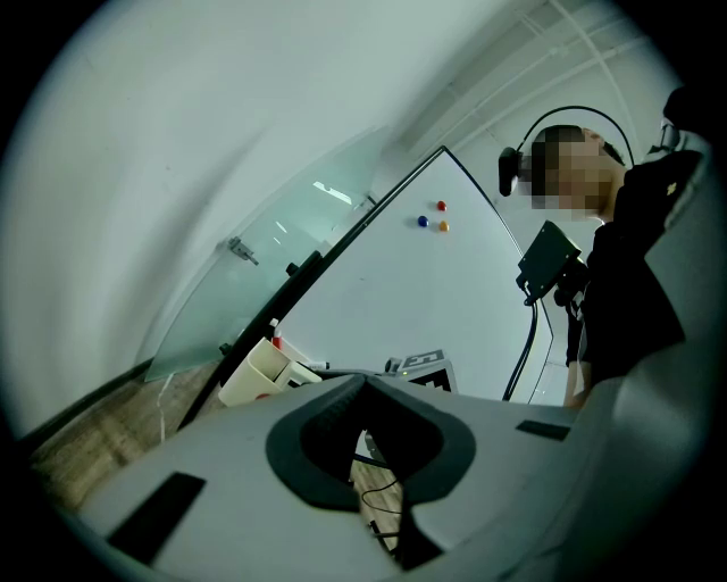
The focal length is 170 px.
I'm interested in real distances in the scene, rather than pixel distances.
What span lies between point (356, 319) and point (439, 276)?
22.8 cm

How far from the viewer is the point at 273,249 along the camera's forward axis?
3.580 ft

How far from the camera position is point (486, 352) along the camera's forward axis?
445 millimetres

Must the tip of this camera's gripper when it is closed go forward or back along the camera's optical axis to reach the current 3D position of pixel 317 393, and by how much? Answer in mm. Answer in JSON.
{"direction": "back", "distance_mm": 30}

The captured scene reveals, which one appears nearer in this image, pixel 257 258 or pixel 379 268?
pixel 379 268

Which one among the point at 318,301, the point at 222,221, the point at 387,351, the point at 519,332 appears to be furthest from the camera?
the point at 222,221

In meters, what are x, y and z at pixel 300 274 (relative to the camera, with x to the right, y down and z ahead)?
(-0.113, -0.028, 0.298)

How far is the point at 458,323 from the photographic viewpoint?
0.409 metres

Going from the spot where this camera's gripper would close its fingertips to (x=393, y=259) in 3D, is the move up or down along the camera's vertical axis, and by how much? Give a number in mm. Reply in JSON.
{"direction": "up", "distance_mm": 119}

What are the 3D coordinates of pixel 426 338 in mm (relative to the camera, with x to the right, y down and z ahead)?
(148, 113, 378)

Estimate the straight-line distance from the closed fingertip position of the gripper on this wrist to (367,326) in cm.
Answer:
23.0

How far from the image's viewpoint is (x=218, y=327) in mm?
1016

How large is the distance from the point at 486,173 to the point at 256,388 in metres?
2.912

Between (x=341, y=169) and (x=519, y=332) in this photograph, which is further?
(x=341, y=169)

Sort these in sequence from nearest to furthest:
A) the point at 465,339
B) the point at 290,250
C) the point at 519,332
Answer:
the point at 465,339 < the point at 519,332 < the point at 290,250

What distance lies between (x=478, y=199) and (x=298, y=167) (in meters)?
0.846

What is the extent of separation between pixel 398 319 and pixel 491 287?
34.6cm

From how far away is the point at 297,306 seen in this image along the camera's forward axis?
0.304 m

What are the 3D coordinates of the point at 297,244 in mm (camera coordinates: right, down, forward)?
(-549, -375, 1354)

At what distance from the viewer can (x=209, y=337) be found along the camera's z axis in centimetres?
96.6

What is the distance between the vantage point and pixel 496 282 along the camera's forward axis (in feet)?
1.542

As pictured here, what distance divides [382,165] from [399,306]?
2.300m

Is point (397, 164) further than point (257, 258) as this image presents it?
Yes

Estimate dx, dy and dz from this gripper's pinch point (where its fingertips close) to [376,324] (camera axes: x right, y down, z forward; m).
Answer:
(0.020, 0.018, 0.235)

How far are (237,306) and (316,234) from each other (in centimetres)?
93.0

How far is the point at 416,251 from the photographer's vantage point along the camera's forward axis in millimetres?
383

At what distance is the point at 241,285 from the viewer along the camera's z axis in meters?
1.008
